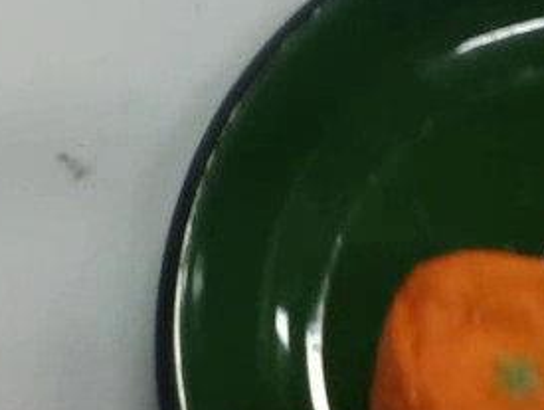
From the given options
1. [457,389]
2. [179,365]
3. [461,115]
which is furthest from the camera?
[461,115]

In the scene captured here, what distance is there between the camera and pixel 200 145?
0.961 feet

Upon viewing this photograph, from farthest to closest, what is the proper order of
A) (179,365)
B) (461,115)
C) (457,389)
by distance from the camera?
(461,115), (179,365), (457,389)

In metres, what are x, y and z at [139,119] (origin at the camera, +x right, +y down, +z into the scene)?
(-0.036, -0.023, 0.329)

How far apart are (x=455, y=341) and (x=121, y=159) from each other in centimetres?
11.8

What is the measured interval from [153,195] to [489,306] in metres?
0.107

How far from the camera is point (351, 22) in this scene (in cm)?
30.2

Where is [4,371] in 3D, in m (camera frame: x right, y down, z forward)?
(-0.067, 0.042, 0.304)

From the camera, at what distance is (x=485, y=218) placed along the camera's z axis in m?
0.300

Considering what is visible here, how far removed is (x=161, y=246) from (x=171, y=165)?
2.3 centimetres

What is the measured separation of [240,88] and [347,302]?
0.059 meters

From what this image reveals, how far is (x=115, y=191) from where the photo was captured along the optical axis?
0.321 m

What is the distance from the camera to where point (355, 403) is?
0.938 ft

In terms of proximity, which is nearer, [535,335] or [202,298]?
[535,335]

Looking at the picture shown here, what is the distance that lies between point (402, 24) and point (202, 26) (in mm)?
61

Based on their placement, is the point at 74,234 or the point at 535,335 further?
the point at 74,234

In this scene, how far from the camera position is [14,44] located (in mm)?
344

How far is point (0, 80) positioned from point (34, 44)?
0.046 ft

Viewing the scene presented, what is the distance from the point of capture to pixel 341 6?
299 millimetres

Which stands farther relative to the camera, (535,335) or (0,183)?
(0,183)

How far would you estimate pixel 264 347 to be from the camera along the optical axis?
28.9 cm

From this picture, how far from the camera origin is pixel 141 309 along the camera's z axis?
1.002ft

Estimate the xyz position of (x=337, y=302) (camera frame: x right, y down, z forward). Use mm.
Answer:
(16, 24, 297)
